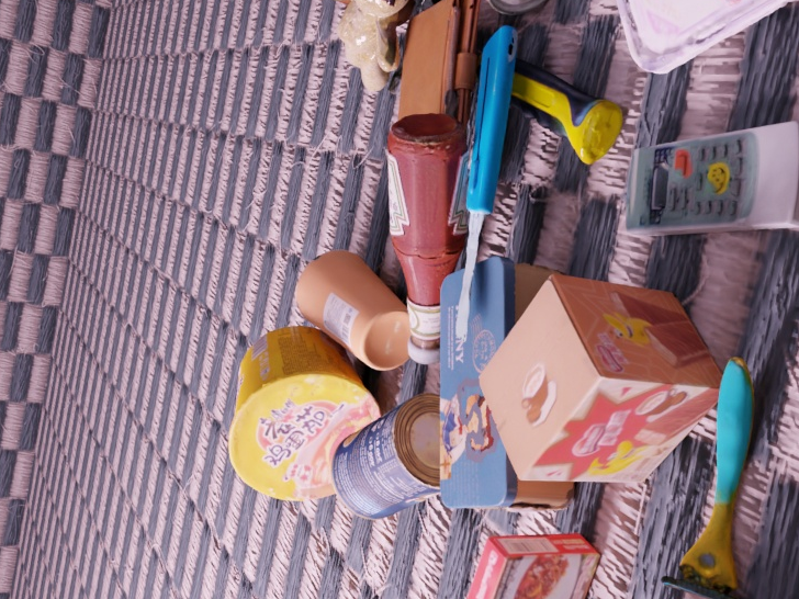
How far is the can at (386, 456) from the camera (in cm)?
79.6
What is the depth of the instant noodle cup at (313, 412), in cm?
92.8
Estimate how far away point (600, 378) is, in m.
0.546
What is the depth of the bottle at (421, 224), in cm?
77.7
